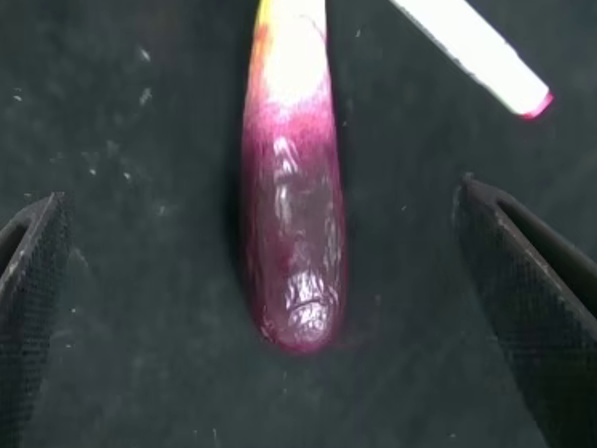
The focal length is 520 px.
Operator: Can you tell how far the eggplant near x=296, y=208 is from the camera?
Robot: ~19.4 cm
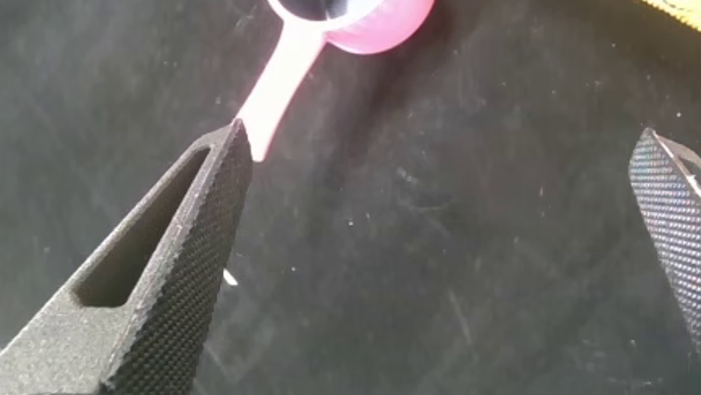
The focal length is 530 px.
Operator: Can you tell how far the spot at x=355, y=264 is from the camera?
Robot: ~30.4 cm
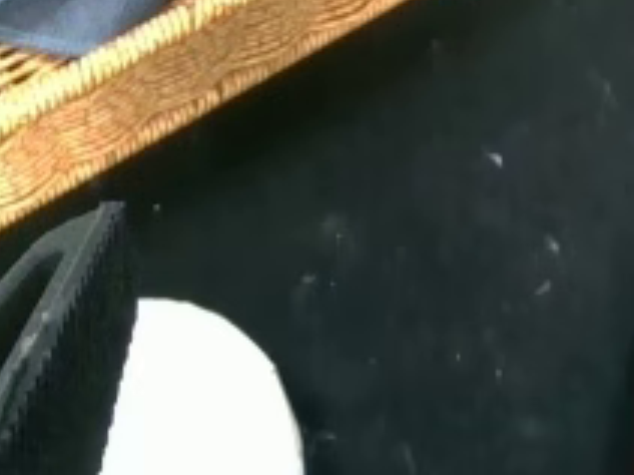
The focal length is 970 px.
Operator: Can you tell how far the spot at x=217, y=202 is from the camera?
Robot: ~33.0 cm
